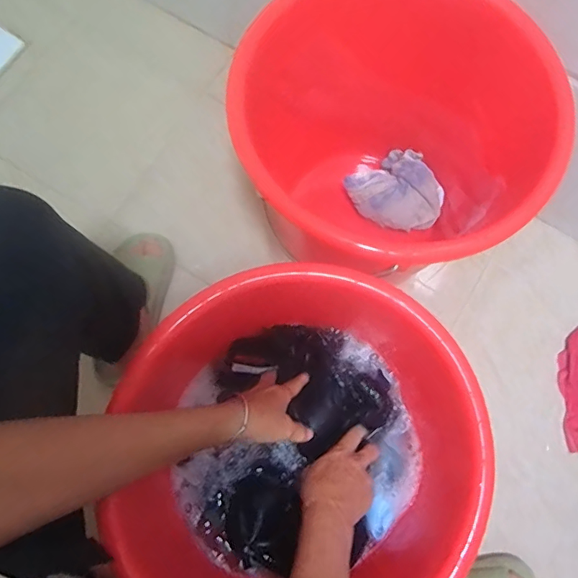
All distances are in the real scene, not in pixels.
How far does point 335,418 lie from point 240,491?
0.14 meters

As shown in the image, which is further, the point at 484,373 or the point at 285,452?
the point at 484,373

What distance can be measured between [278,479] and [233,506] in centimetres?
5.9

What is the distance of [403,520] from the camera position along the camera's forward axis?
539mm

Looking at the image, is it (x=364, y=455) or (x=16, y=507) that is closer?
(x=16, y=507)

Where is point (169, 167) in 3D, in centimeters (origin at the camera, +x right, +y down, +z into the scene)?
(-21.2, -21.6, 86.8)

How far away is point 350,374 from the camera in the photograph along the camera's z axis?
0.58 m

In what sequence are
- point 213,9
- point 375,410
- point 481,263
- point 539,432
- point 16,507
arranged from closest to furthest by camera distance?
1. point 16,507
2. point 375,410
3. point 539,432
4. point 481,263
5. point 213,9

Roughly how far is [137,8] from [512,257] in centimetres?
83.6

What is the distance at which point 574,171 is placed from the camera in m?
0.66

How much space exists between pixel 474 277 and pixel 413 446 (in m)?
0.38

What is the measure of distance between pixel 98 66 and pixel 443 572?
995 mm

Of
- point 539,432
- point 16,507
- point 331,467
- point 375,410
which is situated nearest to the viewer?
point 16,507

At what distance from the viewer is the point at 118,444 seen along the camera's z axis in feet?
1.19

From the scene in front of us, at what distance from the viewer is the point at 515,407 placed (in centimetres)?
75.6

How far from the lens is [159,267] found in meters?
0.78

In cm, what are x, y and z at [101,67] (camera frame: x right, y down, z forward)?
(-35.7, -42.2, 94.3)

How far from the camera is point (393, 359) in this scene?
0.62 metres

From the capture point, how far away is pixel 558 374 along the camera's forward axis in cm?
77.8

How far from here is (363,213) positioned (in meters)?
0.80

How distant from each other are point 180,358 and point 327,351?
0.591ft

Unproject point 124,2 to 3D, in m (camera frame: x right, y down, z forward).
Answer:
(-0.310, -0.540, 0.937)
